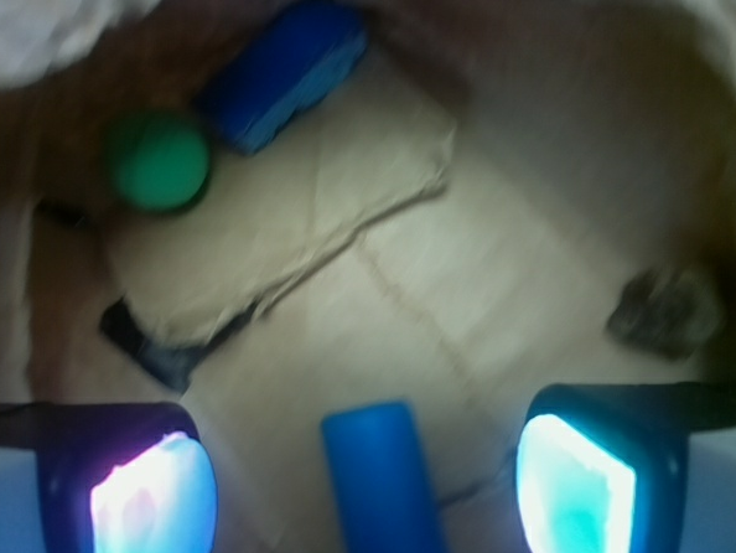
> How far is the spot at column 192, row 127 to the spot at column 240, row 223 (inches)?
1.7
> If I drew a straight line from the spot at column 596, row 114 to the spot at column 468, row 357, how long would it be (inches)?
3.8
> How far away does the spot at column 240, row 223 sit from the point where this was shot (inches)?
6.6
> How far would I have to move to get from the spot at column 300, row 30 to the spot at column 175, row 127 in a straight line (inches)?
2.4
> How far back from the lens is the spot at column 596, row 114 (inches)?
5.6
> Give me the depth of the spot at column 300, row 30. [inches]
6.1
